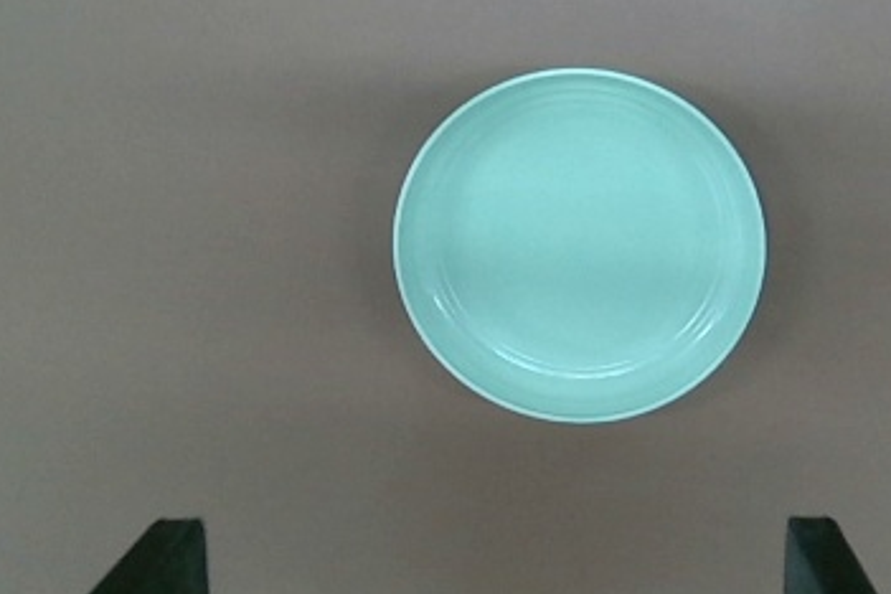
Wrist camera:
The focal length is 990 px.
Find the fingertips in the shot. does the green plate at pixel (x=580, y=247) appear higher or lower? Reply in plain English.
The green plate at pixel (x=580, y=247) is higher in the shot.
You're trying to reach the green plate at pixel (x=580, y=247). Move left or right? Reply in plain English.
Looks like right.
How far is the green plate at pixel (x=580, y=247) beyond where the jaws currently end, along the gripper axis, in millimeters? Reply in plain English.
Around 380 mm to go.
